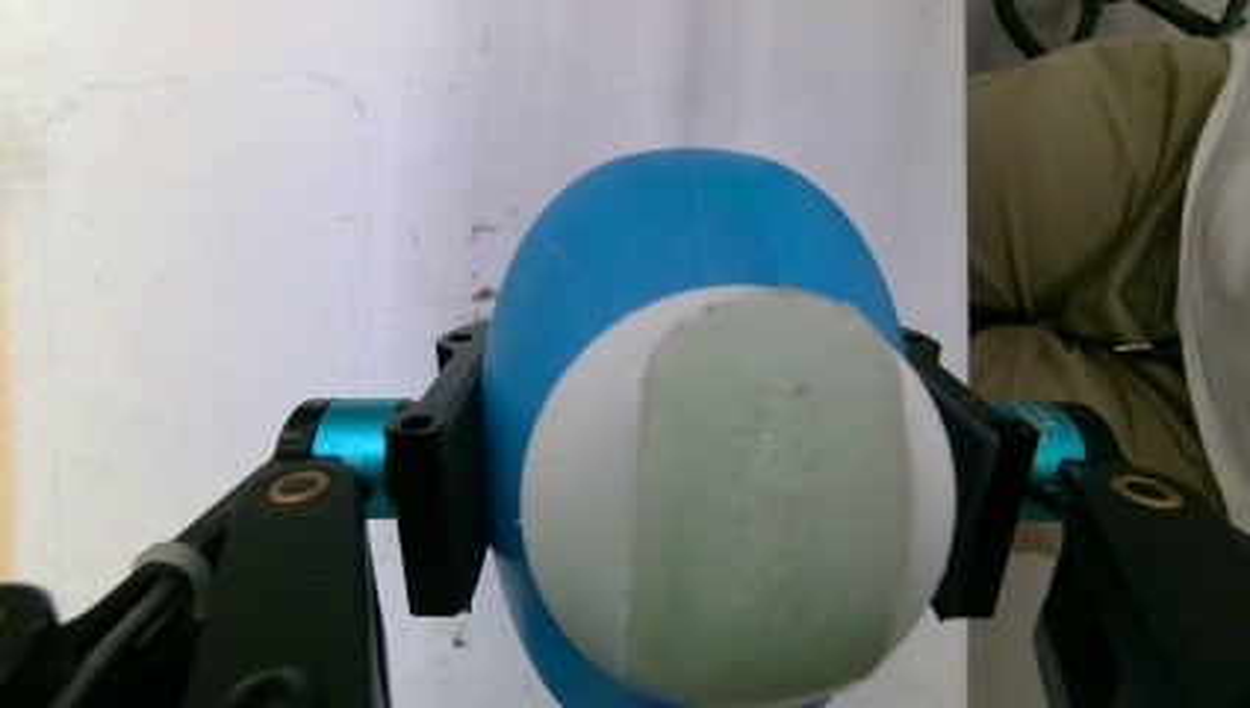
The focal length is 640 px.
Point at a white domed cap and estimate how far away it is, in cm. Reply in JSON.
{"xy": [741, 479], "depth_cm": 6.2}
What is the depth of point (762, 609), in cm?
6.3
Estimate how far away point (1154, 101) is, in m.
0.398
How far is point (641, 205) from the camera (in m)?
0.090
